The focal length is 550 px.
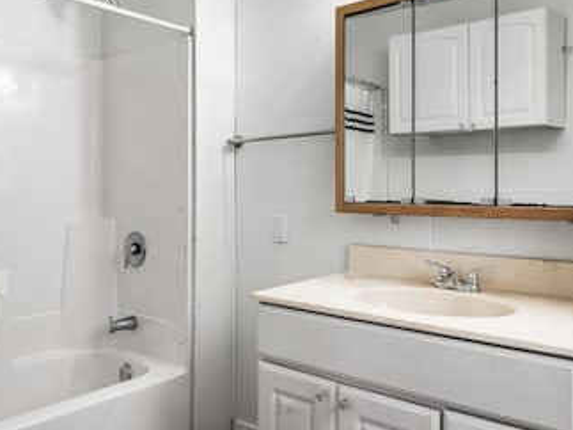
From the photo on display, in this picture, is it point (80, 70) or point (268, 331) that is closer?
point (268, 331)

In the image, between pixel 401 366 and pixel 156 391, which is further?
pixel 156 391

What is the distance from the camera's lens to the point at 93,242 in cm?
277

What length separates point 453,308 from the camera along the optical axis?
1731mm

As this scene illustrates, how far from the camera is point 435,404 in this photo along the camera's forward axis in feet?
4.47

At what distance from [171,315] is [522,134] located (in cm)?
164

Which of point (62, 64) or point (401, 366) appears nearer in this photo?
point (401, 366)

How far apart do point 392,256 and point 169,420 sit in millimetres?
1151

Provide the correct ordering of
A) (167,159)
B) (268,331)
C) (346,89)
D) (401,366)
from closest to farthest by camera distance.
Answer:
(401,366), (268,331), (346,89), (167,159)

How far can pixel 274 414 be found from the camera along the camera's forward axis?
171cm

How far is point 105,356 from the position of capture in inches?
106

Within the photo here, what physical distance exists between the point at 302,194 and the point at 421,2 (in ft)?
2.88

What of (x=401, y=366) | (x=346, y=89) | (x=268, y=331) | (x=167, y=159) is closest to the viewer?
(x=401, y=366)

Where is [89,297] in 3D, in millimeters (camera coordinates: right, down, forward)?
(-958, 399, 2750)

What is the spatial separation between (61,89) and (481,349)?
2.26 m

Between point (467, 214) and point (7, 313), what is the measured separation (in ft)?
6.55

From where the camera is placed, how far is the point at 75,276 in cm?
271

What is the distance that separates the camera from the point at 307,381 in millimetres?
1620

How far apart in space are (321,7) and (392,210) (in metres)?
0.89

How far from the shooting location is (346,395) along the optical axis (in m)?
1.53

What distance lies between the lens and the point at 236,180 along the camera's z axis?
8.41ft

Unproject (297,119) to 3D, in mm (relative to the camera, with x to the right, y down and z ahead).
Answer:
(47, -400, 2312)

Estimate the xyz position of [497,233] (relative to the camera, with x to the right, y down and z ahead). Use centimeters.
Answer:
(69, 6, 180)
